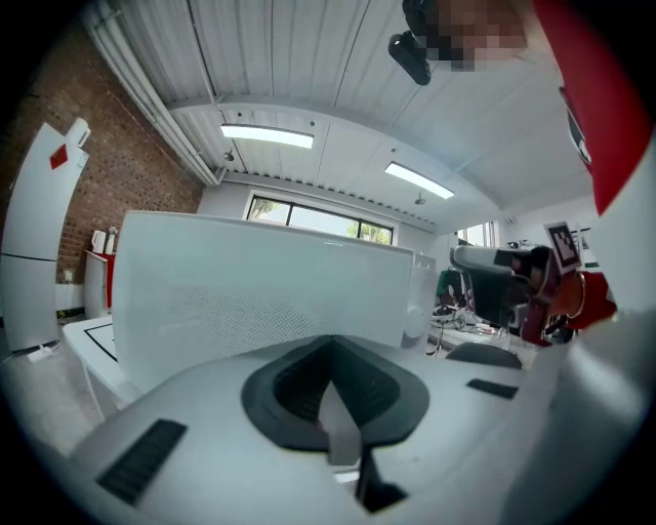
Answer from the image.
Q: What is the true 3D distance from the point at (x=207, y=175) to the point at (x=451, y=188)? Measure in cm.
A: 436.2 cm
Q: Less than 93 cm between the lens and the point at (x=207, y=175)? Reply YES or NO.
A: NO
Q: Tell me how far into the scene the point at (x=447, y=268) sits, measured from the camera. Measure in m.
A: 3.709 m
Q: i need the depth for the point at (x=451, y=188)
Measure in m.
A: 2.145 m
